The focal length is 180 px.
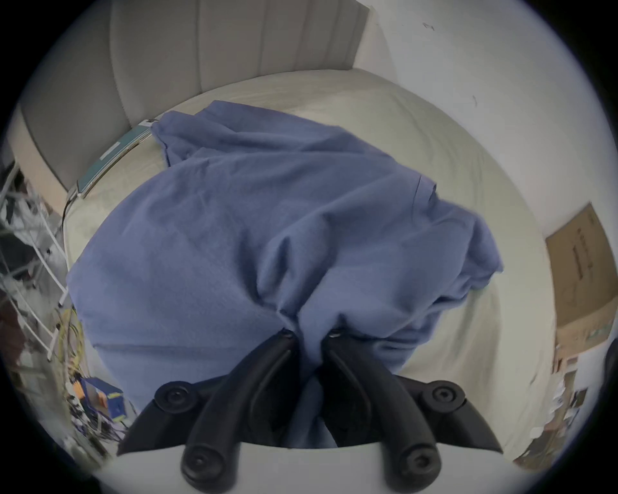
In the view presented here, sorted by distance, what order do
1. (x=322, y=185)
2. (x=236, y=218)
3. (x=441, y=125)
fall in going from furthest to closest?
(x=441, y=125)
(x=322, y=185)
(x=236, y=218)

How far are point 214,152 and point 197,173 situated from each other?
37 mm

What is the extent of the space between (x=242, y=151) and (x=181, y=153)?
7.3 cm

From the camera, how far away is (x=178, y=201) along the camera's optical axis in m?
0.134

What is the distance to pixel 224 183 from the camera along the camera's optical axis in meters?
0.145

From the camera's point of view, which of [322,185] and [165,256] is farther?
[322,185]

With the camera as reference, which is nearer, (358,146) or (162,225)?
(162,225)

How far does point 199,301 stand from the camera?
0.112 meters

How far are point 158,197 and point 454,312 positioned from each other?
315mm

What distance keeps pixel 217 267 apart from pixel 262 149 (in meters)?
0.133

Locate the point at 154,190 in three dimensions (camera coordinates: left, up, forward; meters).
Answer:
(0.151, 0.056, 0.131)

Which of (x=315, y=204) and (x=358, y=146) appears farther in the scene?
(x=358, y=146)

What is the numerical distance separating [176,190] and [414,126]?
454 mm

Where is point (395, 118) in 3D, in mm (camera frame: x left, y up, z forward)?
(-183, 274, 297)

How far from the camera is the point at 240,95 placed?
0.242 meters

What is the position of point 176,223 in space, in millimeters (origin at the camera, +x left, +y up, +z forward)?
(112, 20, 127)

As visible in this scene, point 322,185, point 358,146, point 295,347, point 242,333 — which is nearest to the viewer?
point 295,347

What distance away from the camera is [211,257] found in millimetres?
122

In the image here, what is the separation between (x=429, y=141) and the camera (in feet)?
0.952

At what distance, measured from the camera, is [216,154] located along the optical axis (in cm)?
16.1

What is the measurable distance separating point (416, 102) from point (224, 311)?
2.736 feet

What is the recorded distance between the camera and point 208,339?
0.351 feet

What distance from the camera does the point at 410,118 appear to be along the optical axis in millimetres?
327
